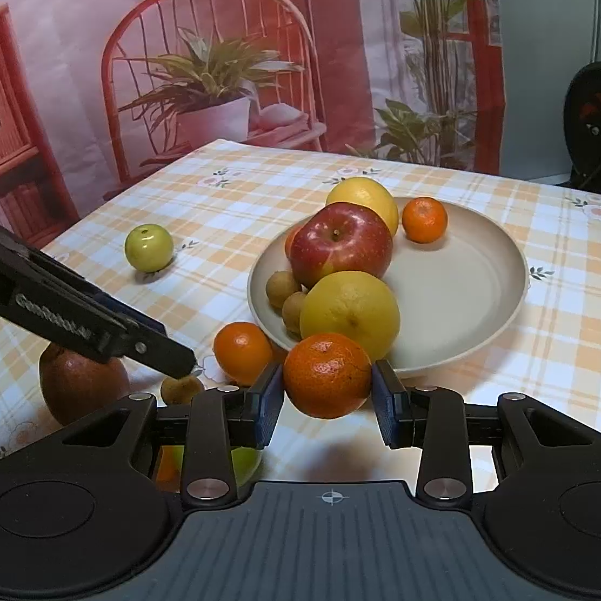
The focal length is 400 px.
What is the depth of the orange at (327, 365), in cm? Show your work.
Physical size ≈ 3.0 cm
Opposite edges: (324, 418), (329, 333)
Size in pixels = √((329 − 324)² + (418 − 333)²) = 85 px
Depth = focal length × physical size ÷ size in pixels = 400 × 3.0 ÷ 85 = 14.1 cm
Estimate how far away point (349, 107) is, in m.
0.800
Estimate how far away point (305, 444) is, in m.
0.205
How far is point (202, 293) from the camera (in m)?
0.326
